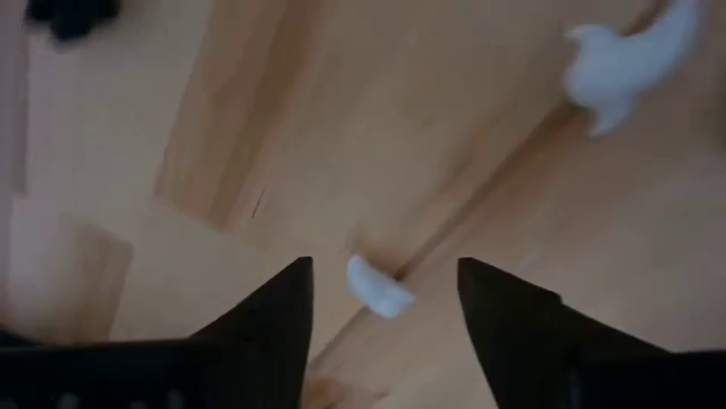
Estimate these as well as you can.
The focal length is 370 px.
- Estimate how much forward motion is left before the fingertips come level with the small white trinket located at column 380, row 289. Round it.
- 3 cm more.
